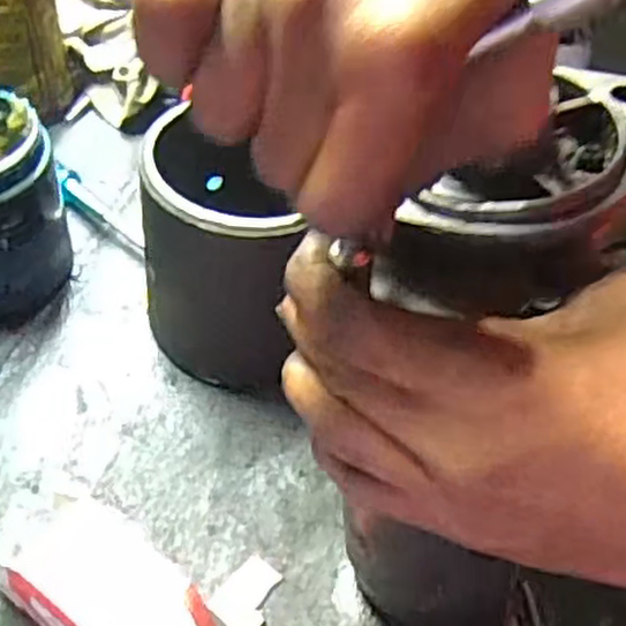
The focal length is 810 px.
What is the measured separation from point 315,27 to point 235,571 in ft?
0.934

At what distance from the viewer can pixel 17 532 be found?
0.391 meters

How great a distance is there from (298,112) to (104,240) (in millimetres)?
362

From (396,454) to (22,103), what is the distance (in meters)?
0.313

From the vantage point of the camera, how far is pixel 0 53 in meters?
0.554

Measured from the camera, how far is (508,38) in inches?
7.58

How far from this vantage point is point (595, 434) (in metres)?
0.214

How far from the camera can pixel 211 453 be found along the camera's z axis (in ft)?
1.402

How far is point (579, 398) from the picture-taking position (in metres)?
0.215

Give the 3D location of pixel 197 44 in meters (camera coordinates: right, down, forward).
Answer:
(-0.027, -0.064, 0.187)

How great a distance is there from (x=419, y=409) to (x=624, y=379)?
0.055m

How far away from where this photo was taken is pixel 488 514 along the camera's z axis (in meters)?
0.233

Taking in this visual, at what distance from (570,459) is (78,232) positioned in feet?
1.276

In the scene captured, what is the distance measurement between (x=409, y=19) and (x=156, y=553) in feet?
0.982

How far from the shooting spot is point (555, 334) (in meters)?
0.230

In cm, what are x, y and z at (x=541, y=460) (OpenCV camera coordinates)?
(5.9, 3.8, 21.7)

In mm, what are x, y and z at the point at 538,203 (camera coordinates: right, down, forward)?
(72, -35, 259)

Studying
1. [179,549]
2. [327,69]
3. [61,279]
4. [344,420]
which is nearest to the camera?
[327,69]

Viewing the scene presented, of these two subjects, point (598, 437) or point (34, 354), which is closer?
point (598, 437)

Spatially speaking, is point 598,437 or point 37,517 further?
point 37,517

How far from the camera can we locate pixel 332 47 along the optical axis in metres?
0.174

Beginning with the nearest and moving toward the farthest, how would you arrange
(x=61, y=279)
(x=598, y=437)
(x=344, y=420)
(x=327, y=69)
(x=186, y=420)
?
(x=327, y=69) → (x=598, y=437) → (x=344, y=420) → (x=186, y=420) → (x=61, y=279)

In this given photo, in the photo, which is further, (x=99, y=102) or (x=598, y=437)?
(x=99, y=102)
